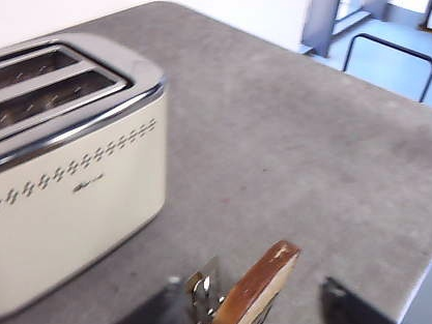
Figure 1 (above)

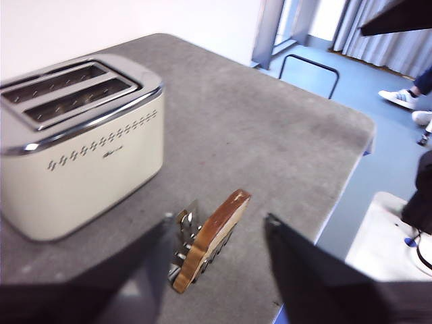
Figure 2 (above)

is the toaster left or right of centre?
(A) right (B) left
B
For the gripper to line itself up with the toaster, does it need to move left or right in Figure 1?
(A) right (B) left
B
